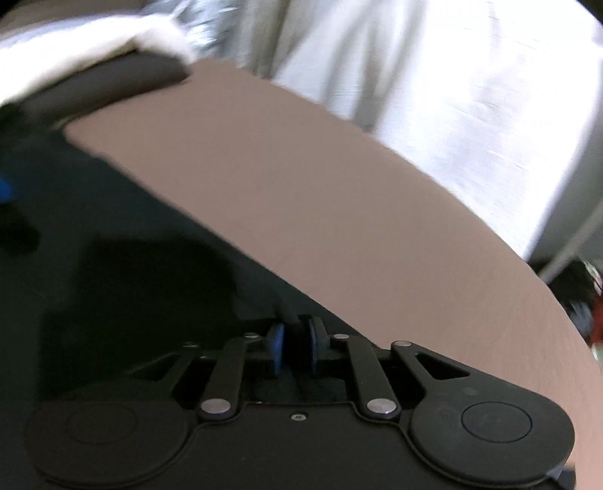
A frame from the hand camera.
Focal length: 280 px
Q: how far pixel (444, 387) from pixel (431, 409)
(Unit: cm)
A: approx 1 cm
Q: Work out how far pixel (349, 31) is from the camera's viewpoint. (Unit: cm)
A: Looks like 53 cm.
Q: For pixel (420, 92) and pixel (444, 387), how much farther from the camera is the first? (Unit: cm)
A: About 38 cm.
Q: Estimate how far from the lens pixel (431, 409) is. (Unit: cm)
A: It's roughly 5 cm from the lens.
